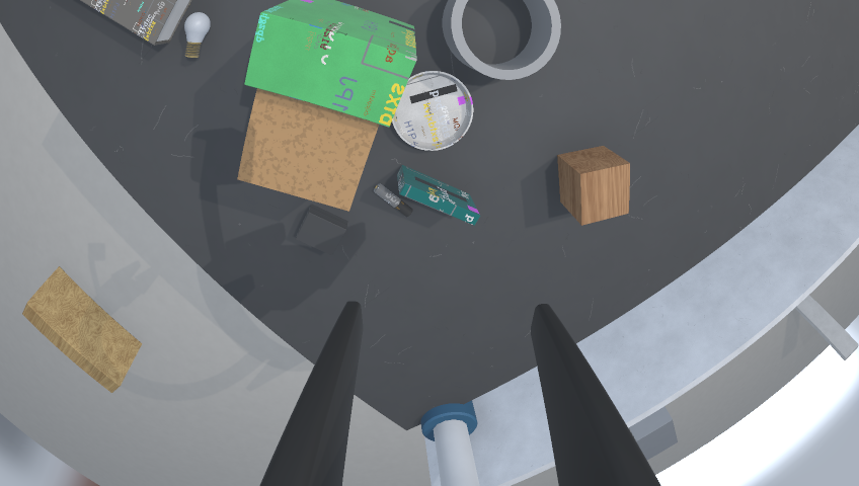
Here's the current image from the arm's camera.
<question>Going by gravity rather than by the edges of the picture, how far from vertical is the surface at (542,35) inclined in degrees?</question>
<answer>0</answer>
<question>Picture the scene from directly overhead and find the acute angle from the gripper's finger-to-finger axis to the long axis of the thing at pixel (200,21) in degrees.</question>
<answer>74</answer>
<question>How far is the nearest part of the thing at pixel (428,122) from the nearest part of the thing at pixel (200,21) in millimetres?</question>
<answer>183</answer>
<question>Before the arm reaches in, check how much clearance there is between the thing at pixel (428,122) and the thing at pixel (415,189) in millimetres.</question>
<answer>24</answer>
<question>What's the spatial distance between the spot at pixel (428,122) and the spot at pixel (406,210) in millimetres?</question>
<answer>91</answer>
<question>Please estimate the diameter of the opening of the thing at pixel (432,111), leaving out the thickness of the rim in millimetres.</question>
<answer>72</answer>
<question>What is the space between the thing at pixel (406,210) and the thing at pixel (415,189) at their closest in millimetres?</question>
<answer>17</answer>
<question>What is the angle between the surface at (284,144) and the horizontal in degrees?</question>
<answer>0</answer>
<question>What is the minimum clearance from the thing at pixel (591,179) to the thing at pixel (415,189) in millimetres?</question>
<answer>99</answer>
